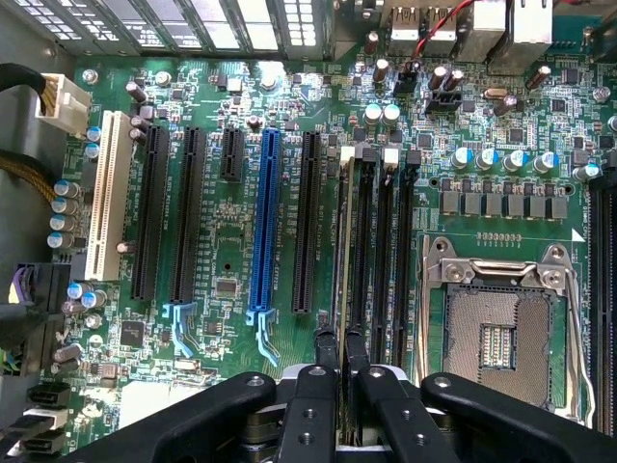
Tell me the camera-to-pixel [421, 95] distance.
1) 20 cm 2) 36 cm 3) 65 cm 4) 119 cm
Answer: 1) 20 cm
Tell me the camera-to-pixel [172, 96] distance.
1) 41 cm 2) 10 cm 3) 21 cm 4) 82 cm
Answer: 3) 21 cm
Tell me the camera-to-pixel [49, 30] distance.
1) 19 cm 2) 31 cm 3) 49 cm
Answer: 1) 19 cm
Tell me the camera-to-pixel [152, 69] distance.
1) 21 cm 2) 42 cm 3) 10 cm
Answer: 1) 21 cm
